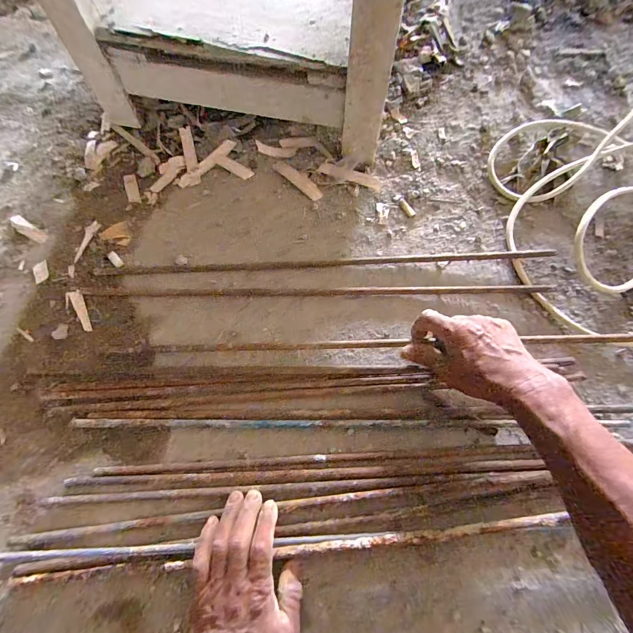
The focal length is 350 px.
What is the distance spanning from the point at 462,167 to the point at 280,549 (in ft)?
1.940

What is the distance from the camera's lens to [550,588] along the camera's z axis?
36.5 cm

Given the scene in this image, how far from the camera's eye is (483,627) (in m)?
0.348

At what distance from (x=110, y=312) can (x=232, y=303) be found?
170 mm

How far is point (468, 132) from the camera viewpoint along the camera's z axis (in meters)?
0.586

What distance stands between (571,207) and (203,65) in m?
0.588

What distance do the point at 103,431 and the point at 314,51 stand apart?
55.7 cm

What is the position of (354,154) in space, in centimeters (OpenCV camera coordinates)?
(5.9, -25.0, 53.7)

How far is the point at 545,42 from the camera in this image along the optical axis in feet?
2.174

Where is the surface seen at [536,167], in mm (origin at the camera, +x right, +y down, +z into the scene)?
(343, -233, 544)

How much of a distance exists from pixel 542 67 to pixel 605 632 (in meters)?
0.838

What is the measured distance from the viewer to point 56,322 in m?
0.474

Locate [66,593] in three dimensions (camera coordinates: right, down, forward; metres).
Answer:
(-0.257, 0.285, 0.358)

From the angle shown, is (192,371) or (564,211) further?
(564,211)

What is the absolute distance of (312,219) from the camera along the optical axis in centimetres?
52.7

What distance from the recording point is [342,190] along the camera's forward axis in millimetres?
543

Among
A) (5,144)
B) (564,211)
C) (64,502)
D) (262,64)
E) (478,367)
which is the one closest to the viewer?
(478,367)

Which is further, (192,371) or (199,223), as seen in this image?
(199,223)

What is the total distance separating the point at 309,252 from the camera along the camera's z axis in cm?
50.7

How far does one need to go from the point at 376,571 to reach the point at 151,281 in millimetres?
453

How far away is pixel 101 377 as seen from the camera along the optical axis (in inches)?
17.59

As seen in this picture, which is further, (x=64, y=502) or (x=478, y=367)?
(x=64, y=502)

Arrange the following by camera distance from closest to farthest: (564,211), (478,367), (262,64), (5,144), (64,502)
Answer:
(478,367), (64,502), (262,64), (564,211), (5,144)
